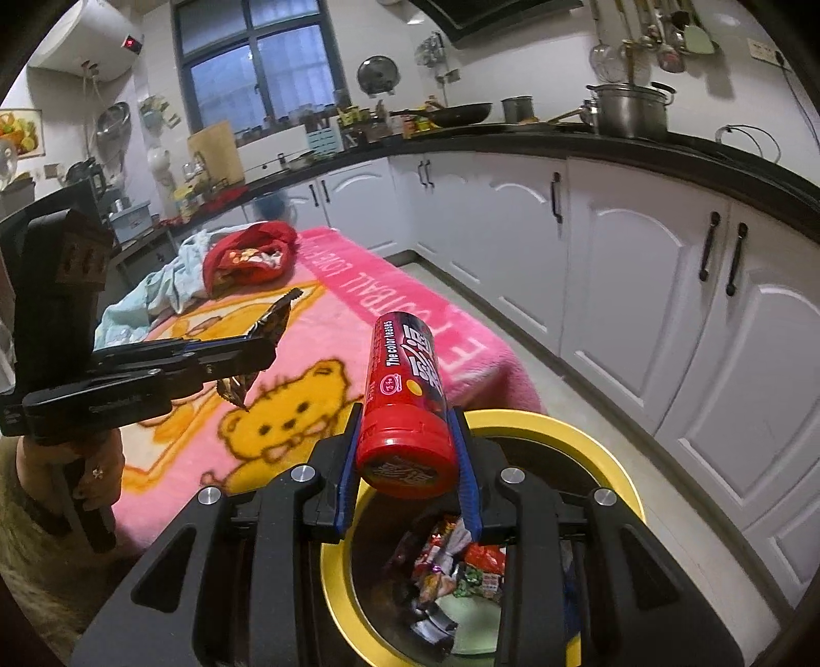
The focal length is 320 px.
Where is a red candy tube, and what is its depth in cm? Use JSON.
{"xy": [405, 452], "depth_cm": 8.5}
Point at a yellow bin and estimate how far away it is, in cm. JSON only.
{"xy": [522, 434], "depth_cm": 28.5}
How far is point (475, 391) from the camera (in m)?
0.305
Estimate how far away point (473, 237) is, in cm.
111.4
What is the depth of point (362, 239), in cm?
170.2
